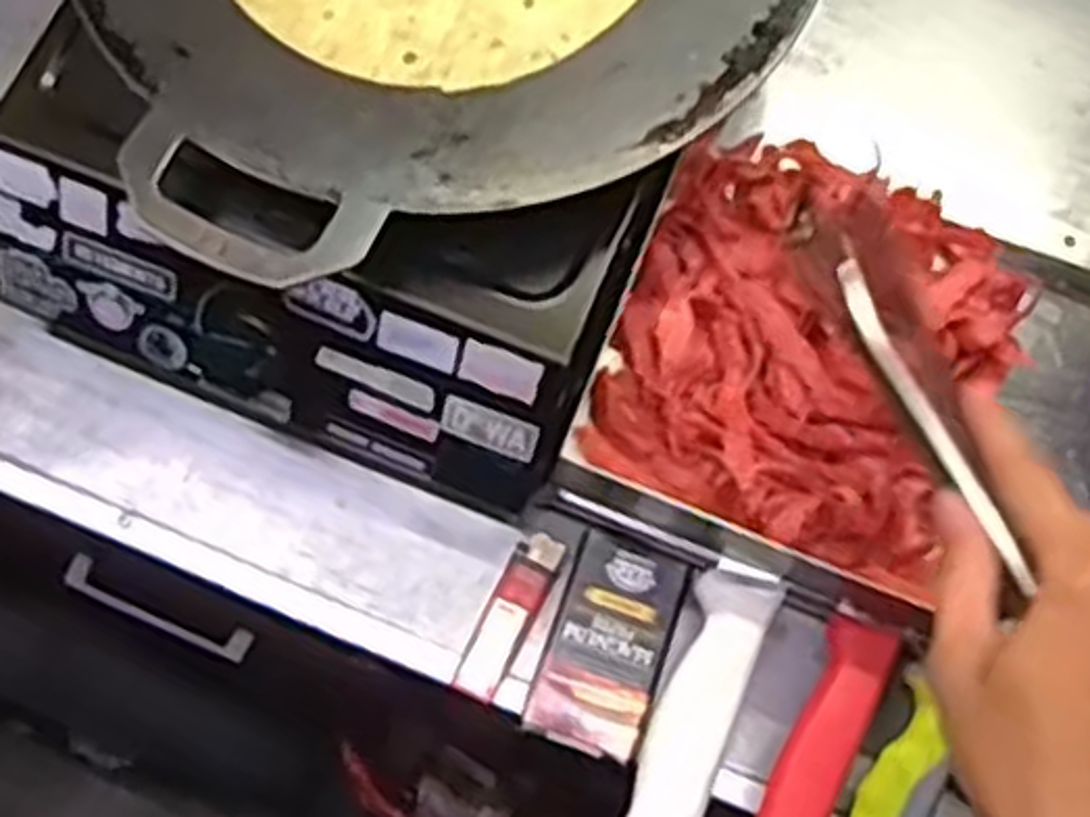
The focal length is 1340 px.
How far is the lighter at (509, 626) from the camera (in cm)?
61.6
